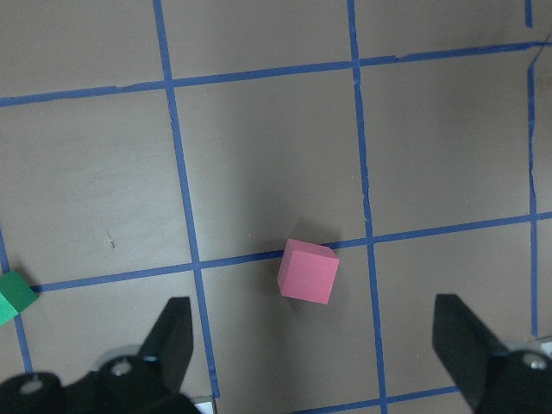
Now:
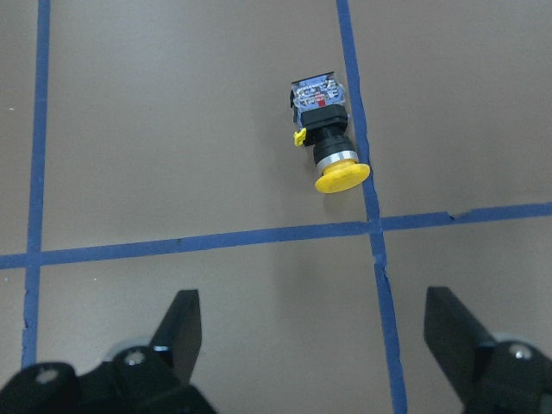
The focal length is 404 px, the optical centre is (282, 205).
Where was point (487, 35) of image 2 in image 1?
out of view
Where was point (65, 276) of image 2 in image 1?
[187, 91]
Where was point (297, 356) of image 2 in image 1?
[312, 133]
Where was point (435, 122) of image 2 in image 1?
out of view
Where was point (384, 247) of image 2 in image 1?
[360, 75]
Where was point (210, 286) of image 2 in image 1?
[266, 97]
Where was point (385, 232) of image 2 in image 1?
[361, 67]
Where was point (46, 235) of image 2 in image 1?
[172, 67]
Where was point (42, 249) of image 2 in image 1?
[173, 78]
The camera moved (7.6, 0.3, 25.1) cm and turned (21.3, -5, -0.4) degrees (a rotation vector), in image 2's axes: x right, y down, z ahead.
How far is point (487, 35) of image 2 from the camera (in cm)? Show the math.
In image 1: out of view, so can't triangulate
Estimated depth: about 32.5 cm
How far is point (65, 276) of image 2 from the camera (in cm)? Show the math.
In image 1: (187, 91)
Lens distortion: small
With the camera's turn undone = (187, 91) rotated by (-21.3, 5, 0.4) degrees = (227, 244)
Disparity in x = 227 - 65 = 162 px
Pixels from centre = 227 - 282 = -55 px
Depth = (focal length * move right - pixels from centre * move ahead) / disparity = (404 * 7.6 - (-55) * 25.1) / 162 = (3070.4 - (-1380.5)) / 162 = 4450.9 / 162 = 27.5 cm
